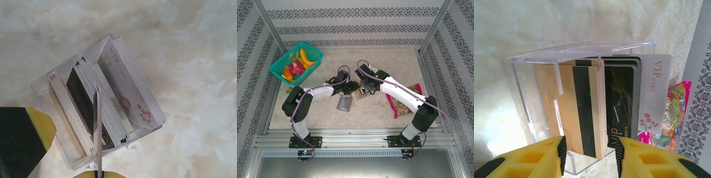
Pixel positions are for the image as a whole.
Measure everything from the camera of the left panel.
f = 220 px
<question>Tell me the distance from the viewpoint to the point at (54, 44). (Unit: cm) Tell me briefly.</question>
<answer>Somewhere near 28.1 cm.</answer>
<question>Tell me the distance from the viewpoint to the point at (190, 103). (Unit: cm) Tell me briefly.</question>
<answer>Somewhere near 26.8 cm.</answer>
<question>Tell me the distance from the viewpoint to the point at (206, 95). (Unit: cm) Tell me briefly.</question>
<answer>Somewhere near 26.9 cm.</answer>
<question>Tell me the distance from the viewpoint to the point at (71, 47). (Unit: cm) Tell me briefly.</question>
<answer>Somewhere near 28.0 cm.</answer>
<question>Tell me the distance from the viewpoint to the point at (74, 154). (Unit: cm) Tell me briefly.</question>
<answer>Somewhere near 26.2 cm.</answer>
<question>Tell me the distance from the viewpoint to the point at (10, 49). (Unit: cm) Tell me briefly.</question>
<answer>Somewhere near 28.2 cm.</answer>
